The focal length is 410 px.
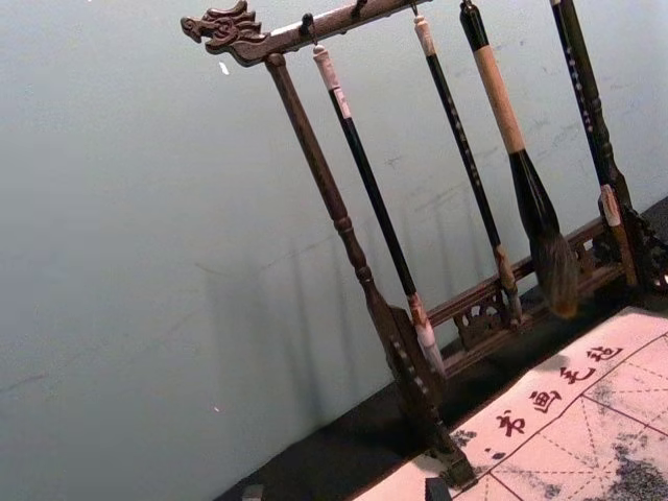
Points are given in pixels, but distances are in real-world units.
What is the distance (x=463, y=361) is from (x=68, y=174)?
288 mm

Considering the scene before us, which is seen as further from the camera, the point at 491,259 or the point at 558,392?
the point at 491,259

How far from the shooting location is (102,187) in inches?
11.08

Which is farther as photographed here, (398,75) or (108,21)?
(398,75)

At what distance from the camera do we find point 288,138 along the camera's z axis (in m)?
0.316

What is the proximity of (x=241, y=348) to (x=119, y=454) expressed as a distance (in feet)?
0.373

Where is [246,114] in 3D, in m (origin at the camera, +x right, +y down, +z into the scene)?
(-0.066, -0.097, 0.307)

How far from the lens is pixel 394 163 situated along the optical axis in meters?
0.345

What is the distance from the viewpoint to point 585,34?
0.425 meters

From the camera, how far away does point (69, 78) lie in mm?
272

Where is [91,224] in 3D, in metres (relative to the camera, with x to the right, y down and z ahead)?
(-0.168, -0.013, 0.281)

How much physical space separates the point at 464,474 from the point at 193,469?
204 mm

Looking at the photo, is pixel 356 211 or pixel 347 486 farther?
pixel 356 211

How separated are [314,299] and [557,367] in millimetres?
179

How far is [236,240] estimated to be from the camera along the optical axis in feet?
1.017

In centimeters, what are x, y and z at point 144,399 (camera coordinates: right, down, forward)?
(-14.0, 11.3, 29.8)

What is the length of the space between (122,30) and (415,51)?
0.224m

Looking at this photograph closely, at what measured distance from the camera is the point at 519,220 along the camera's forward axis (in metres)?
0.389

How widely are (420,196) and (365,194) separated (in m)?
0.052

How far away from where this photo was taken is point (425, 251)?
1.175 ft

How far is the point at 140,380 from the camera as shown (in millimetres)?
297
